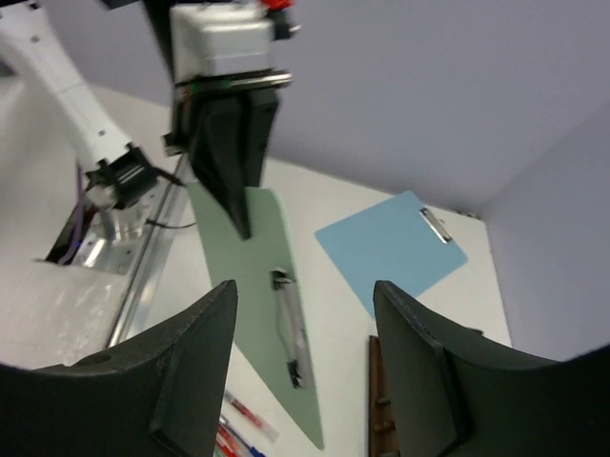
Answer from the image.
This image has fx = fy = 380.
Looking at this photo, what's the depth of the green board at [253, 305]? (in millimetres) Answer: ~349 mm.
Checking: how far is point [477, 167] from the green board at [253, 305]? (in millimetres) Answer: ~701 mm.
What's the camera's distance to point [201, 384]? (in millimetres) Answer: ~100 mm.
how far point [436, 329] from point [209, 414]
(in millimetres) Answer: ~68 mm.
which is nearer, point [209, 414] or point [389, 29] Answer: Point [209, 414].
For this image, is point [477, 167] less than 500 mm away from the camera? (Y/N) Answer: N.
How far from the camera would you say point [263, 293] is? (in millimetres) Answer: ~318 mm.
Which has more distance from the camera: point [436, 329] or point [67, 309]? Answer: Point [67, 309].
